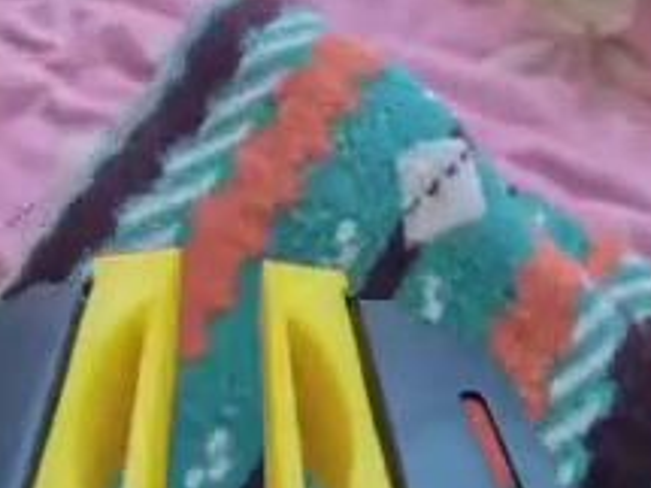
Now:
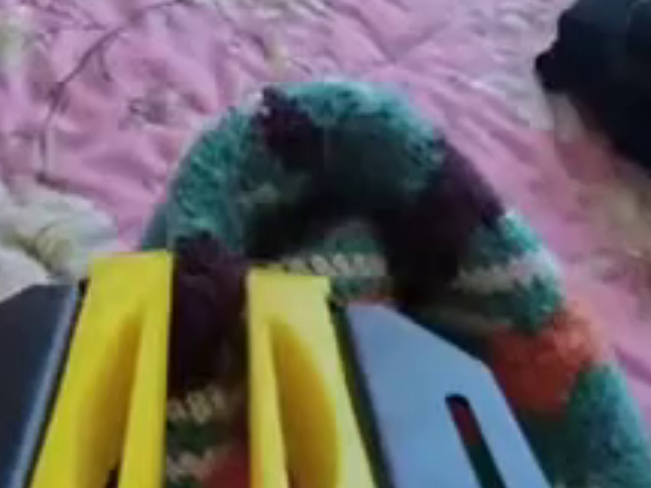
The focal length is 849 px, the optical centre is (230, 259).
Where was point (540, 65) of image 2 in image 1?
out of view
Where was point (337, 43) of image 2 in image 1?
out of view
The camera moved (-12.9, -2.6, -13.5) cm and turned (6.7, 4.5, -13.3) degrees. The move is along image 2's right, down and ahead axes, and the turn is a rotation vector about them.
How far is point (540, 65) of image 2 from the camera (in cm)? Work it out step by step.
Same point in image 1: out of view, so can't triangulate
Depth by eye: about 70.2 cm
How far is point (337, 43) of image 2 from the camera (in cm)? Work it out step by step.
Same point in image 1: out of view, so can't triangulate
Depth by eye: about 69.7 cm
